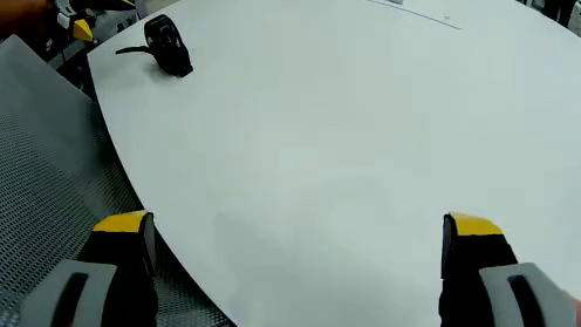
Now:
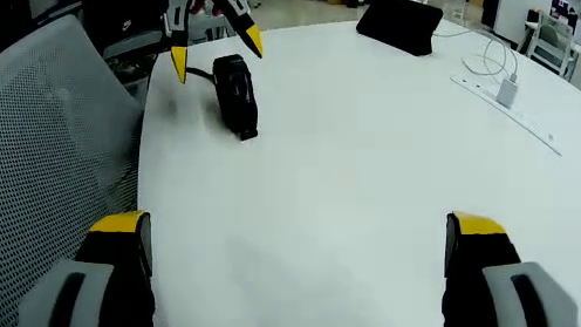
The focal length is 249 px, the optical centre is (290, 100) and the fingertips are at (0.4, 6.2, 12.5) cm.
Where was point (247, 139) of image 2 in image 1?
[185, 75]
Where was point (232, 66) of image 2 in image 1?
[159, 22]
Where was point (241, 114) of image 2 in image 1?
[176, 58]
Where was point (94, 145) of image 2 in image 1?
[65, 142]
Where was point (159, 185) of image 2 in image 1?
[127, 147]
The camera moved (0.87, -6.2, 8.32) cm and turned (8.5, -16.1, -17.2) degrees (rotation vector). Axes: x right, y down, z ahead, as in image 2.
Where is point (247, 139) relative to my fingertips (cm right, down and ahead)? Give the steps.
Match in image 1: (185, 75)
Lens distortion: too large to triangulate
Depth ≈ 31.2 cm
Right of the camera ≈ -5.6 cm
Down from the camera ≈ 5.0 cm
From the fingertips = (right, down, depth) − fingertips = (-5.6, 5.0, 31.2) − (0.4, 6.2, 12.5) = (-6.0, -1.2, 18.7) cm
Between the fingers? no
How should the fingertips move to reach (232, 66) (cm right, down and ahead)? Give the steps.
Match in image 1: (159, 22)
Lens distortion: too large to triangulate
Depth ≈ 30.5 cm
Right of the camera ≈ -7.3 cm
Down from the camera ≈ -4.3 cm
From the fingertips = (right, down, depth) − fingertips = (-7.3, -4.3, 30.5) − (0.4, 6.2, 12.5) = (-7.7, -10.5, 18.0) cm
Between the fingers? no
